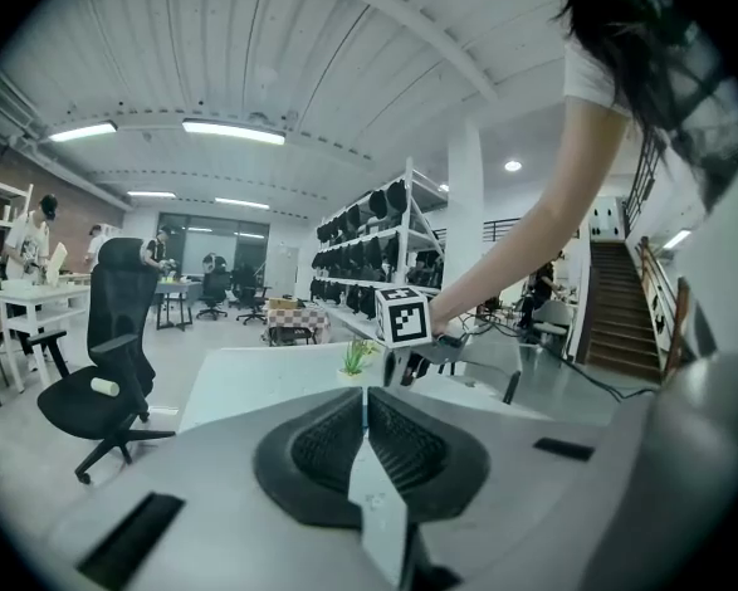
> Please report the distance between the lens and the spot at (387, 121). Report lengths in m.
1.76 meters.
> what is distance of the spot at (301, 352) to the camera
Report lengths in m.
0.61 meters.
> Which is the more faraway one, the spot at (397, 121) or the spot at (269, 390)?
The spot at (397, 121).
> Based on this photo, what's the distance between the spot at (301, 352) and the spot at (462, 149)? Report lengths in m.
2.00 meters.
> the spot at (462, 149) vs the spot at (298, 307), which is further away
The spot at (298, 307).
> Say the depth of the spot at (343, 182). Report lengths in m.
3.34 meters.
